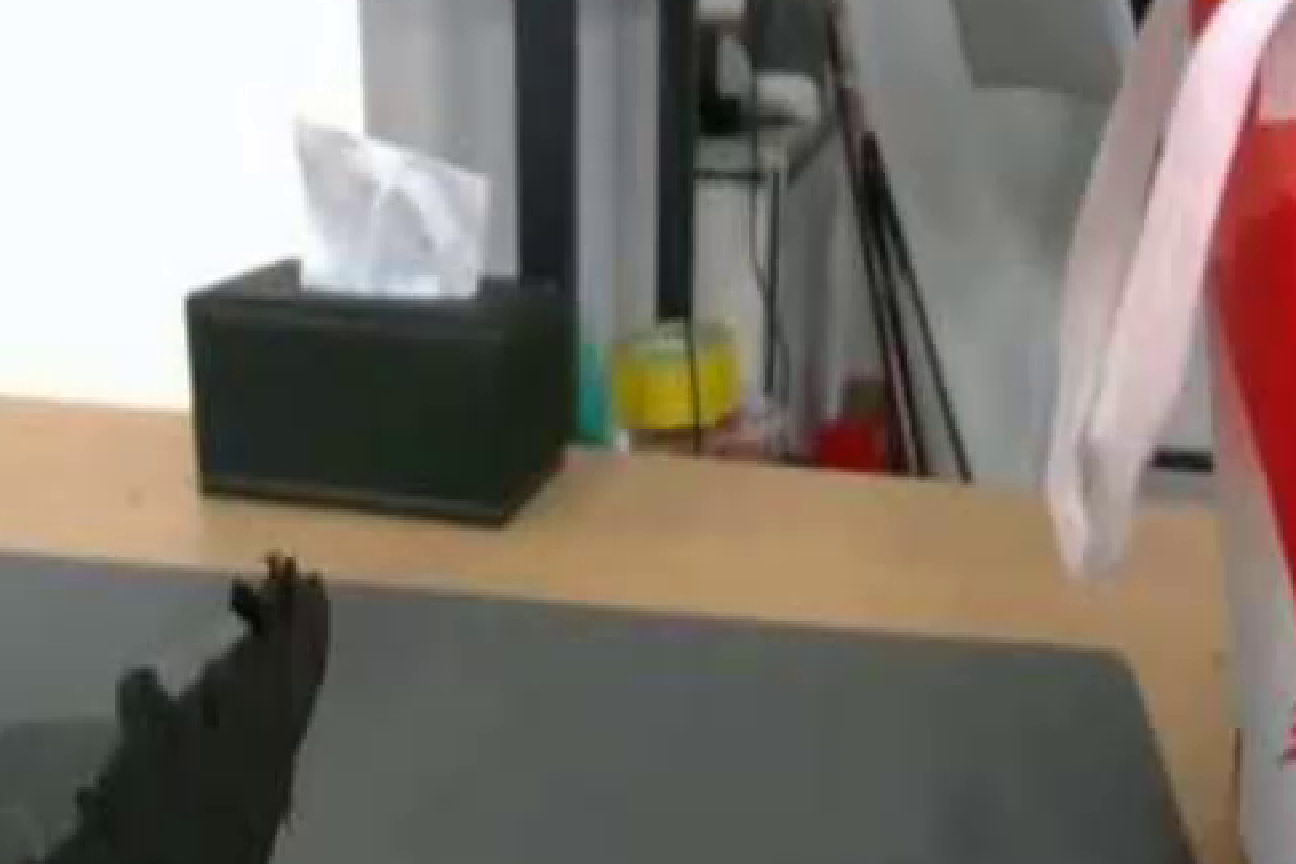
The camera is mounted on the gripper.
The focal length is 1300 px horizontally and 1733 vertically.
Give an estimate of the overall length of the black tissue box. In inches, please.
About 9.1 inches.
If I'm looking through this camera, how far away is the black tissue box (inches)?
About 30.4 inches.
